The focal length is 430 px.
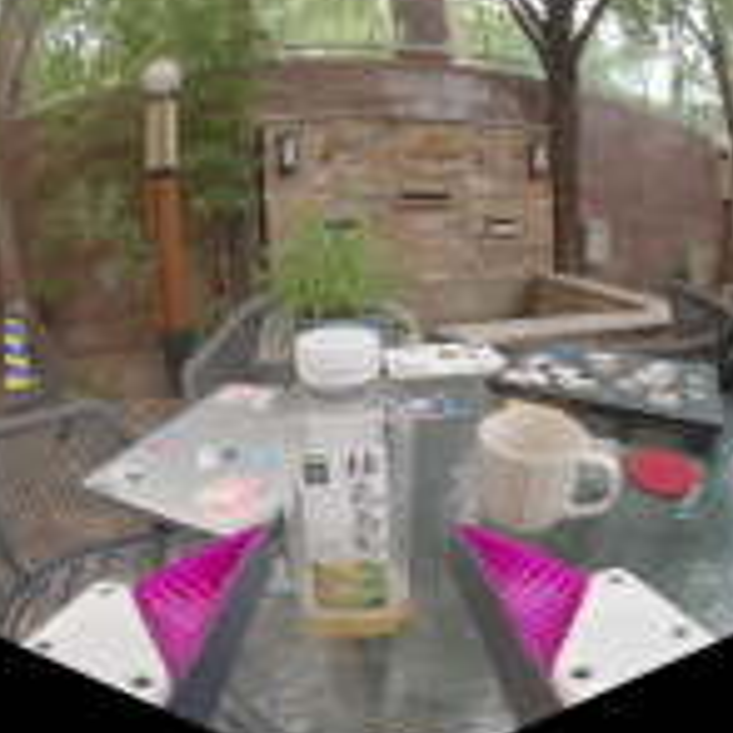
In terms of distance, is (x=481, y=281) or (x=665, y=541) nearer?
(x=665, y=541)

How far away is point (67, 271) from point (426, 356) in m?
3.012

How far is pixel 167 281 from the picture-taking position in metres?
2.334

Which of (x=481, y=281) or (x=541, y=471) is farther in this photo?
(x=481, y=281)

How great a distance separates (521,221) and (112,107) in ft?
11.262

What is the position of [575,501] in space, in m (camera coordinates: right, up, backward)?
(0.218, -0.141, -0.402)

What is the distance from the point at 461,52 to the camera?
9.922 ft

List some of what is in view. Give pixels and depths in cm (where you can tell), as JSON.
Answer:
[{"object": "bottle", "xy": [346, 486]}, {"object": "stone wall", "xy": [431, 177], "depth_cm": 328.2}, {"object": "round glass table", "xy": [730, 541]}, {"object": "white mug", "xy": [541, 466], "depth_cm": 34.3}]

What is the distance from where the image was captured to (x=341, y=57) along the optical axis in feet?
9.450

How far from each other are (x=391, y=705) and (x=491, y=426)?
274 mm

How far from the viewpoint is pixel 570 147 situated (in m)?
3.237

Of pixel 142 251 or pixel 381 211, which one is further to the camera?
pixel 381 211

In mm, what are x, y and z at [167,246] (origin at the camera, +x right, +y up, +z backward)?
(-1158, 689, -2274)

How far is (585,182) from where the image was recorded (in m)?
3.468

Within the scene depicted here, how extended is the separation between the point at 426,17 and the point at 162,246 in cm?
298.8

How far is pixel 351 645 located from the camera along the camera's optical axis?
0.257 m

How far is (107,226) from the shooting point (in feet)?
7.338

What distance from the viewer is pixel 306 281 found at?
694mm
